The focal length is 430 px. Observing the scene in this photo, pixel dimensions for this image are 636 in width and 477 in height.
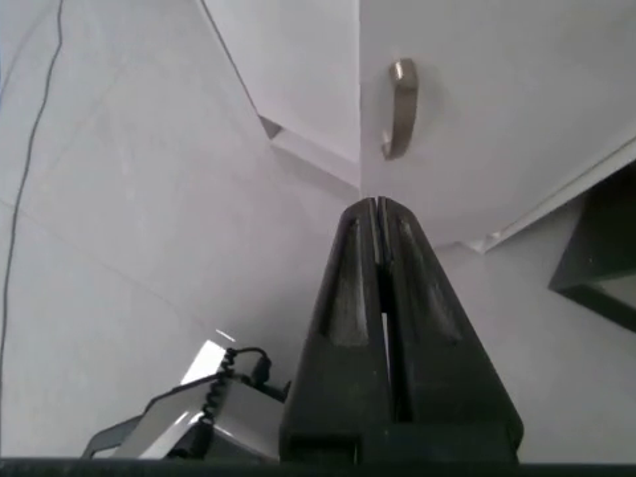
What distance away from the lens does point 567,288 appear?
2.828ft

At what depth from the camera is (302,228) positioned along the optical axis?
3.433 feet

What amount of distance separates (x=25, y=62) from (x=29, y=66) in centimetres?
1.9

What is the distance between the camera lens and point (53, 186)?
1.163 m

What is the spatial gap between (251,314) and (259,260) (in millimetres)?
130

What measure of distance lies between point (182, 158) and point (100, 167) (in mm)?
222

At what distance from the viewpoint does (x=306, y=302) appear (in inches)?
39.96

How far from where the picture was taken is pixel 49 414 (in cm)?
103.9

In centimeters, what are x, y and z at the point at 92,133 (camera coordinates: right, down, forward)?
(-59.9, -28.1, 117.8)

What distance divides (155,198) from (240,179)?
0.731 ft

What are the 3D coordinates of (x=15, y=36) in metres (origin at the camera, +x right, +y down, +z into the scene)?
(-0.870, -0.583, 1.286)

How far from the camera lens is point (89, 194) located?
114.4cm

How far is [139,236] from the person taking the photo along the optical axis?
43.48 inches

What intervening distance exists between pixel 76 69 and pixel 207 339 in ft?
2.763

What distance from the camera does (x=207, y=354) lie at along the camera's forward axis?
1024 millimetres

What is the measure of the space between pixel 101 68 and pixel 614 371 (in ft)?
4.930

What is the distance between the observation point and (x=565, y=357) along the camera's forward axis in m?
0.928

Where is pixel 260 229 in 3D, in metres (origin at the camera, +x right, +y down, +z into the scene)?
(-0.140, -0.022, 1.062)
